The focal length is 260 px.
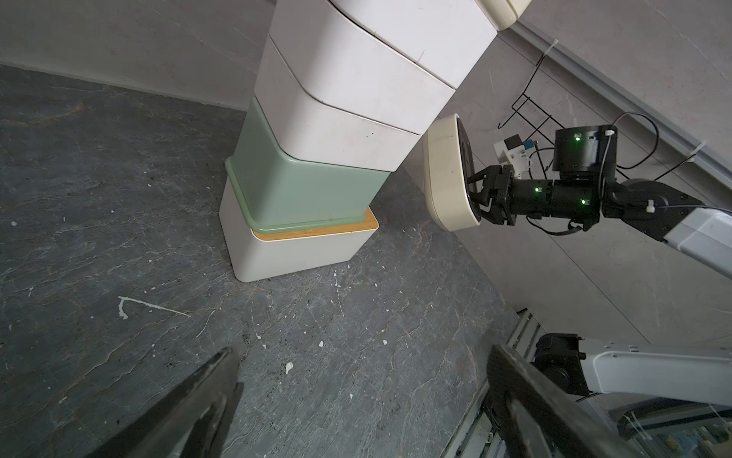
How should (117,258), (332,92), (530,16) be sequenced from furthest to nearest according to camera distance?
(530,16) → (117,258) → (332,92)

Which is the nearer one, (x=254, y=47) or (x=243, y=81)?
(x=254, y=47)

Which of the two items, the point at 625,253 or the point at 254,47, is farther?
the point at 625,253

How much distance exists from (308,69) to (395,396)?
0.39 metres

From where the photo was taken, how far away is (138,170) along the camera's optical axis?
1.190ft

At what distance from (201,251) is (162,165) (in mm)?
155

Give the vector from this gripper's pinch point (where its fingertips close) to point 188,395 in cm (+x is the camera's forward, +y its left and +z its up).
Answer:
(-2.4, 4.9, 0.5)

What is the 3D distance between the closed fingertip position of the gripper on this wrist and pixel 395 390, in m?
0.33

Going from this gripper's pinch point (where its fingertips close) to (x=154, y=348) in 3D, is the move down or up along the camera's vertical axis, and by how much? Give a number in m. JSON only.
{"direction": "down", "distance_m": 0.071}

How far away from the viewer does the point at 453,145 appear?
416 millimetres

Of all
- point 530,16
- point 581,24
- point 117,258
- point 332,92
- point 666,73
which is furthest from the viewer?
point 530,16

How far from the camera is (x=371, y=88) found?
22.7 centimetres

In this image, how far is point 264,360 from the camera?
0.30 meters

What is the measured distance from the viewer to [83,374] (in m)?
0.22

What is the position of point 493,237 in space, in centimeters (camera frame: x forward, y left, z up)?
(78.3, -39.4, -5.2)

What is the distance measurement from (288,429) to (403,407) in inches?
6.51

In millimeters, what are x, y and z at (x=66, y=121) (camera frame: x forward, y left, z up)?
(348, 409, 124)

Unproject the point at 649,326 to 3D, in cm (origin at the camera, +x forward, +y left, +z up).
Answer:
(58.2, -64.6, -22.7)

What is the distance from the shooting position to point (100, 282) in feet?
0.87

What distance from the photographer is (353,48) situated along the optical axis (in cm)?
19.2

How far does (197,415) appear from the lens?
0.07m

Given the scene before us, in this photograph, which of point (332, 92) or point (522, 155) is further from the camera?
point (522, 155)

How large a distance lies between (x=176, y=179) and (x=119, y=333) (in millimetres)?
216

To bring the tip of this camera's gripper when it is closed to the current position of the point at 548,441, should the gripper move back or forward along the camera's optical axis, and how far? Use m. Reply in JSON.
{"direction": "back", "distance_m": 0.028}

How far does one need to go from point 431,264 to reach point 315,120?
1.573 feet

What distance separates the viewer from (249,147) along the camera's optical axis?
290 mm

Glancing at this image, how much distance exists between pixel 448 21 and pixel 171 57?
51.9 cm
